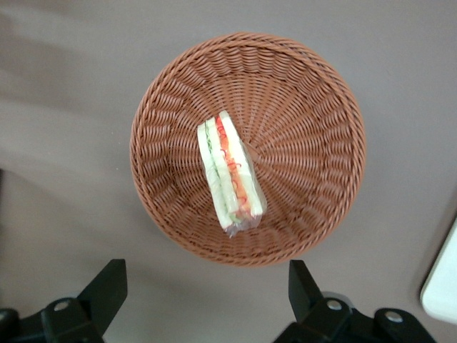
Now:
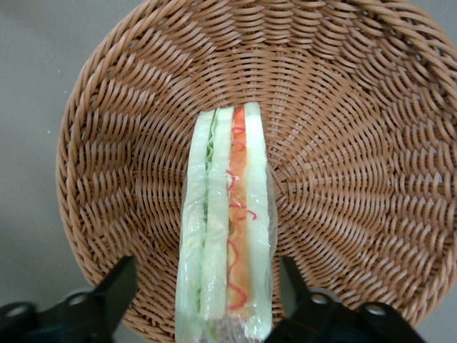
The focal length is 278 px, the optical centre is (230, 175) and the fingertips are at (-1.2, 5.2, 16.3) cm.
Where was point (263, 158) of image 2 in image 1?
[237, 137]
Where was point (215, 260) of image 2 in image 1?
[227, 187]
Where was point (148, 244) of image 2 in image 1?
[194, 212]
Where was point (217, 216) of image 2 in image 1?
[222, 170]
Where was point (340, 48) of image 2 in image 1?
[287, 74]
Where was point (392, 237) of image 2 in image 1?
[325, 182]
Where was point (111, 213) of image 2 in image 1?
[169, 199]
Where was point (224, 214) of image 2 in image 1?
[225, 169]
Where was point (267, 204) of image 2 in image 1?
[244, 159]
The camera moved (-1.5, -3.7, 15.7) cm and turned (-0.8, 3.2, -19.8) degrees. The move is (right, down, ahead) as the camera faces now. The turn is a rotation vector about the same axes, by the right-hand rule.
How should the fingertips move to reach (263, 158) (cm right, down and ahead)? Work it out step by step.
In image 1: (237, 137)
Lens distortion: small
Without the rotation = (237, 137) rotated by (0.8, -3.2, 19.8) degrees = (235, 135)
Disparity in x = 235 - 263 = -28 px
Pixels from centre = 235 - 230 = 5 px
Depth = (focal length * move right - pixels from centre * move ahead) / disparity = (278 * (-1.5) - 5 * 15.7) / (-28) = (-417 - 78.5) / (-28) = -495.5 / (-28) = 17.7 cm
Right of the camera = (x - centre x) * depth / focal length = (263 - 230) * 17.7 / 278 = 2.1 cm
Down from the camera = (y - centre y) * depth / focal length = (158 - 175) * 17.7 / 278 = -1.1 cm
From the fingertips = (right, down, depth) - fingertips = (2.1, -1.1, 17.7) - (-1.2, 5.2, 16.3) = (3.3, -6.3, 1.4) cm
If I closed now, would that point be between the fingertips? no
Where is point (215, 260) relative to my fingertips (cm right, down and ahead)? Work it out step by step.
In image 1: (227, 187)
Lens distortion: small
Without the rotation = (227, 187) rotated by (0.8, -3.2, 19.8) degrees = (209, 179)
Disparity in y = 179 - 260 = -81 px
Pixels from centre = 179 - 175 = 4 px
Depth = (focal length * move down - pixels from centre * move ahead) / disparity = (278 * (-3.7) - 4 * 15.7) / (-81) = (-1028.6 - 62.8) / (-81) = -1091.4 / (-81) = 13.5 cm
Right of the camera = (x - centre x) * depth / focal length = (215 - 230) * 13.5 / 278 = -0.7 cm
Down from the camera = (y - centre y) * depth / focal length = (260 - 175) * 13.5 / 278 = 4.1 cm
From the fingertips = (right, down, depth) - fingertips = (-0.7, 4.1, 13.5) - (-1.2, 5.2, 16.3) = (0.5, -1.1, -2.8) cm
If I closed now, would that point be between the fingertips? maybe
